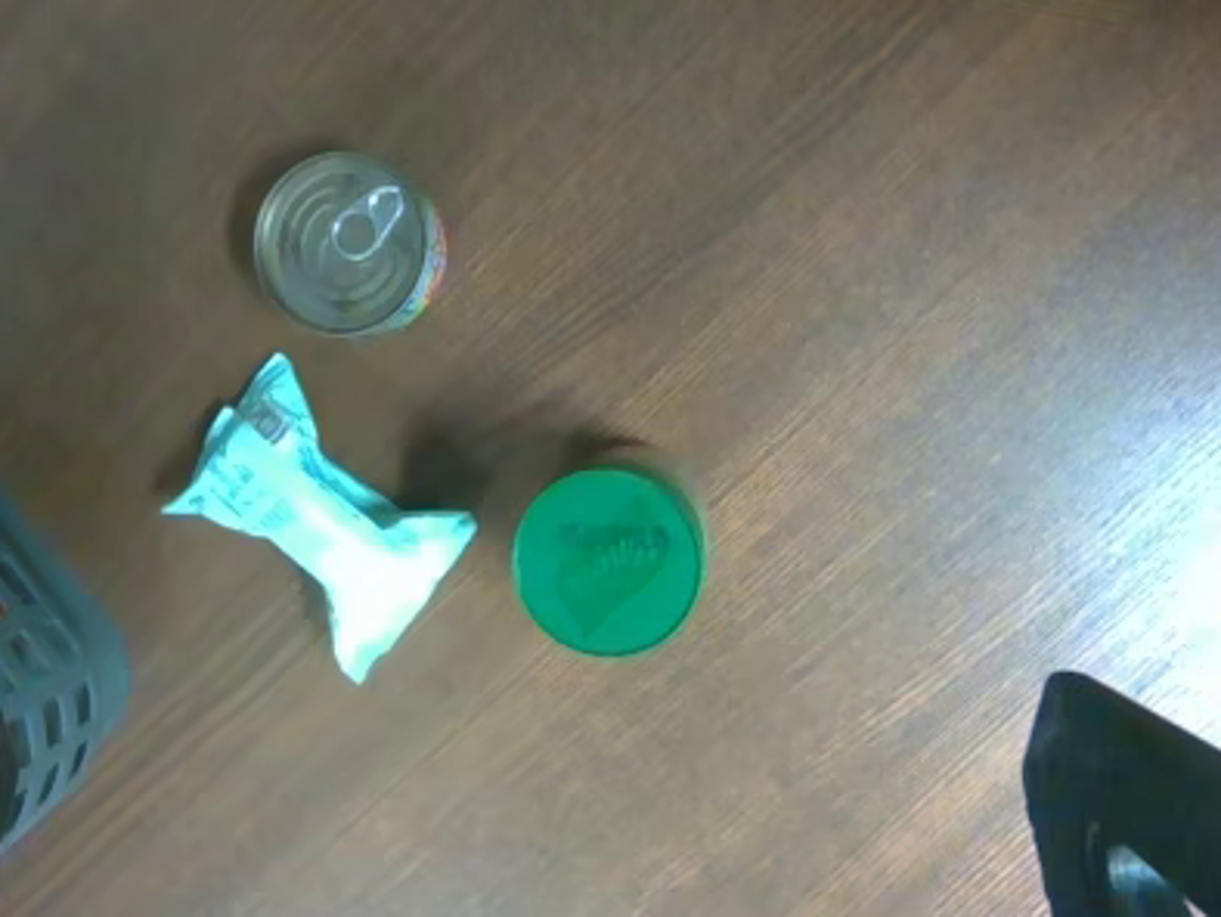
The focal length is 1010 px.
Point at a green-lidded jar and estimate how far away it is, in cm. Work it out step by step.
Pixel: (612, 528)
Endpoints: (610, 460), (610, 655)
Apparent size = 655 - 460 = 195 px
True size: about 6.7 cm
Distance from the camera = focal length * true size / apparent size = 1010 * 6.7 / 195 = 34.7 cm
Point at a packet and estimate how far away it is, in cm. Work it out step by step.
Pixel: (274, 494)
Endpoints: (213, 429), (420, 606)
Apparent size = sqrt((420 - 213)^2 + (606 - 429)^2) = 272 px
True size: about 11.8 cm
Distance from the camera = focal length * true size / apparent size = 1010 * 11.8 / 272 = 43.8 cm
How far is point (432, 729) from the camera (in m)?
0.45
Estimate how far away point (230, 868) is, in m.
0.47
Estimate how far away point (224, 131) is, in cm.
46.0
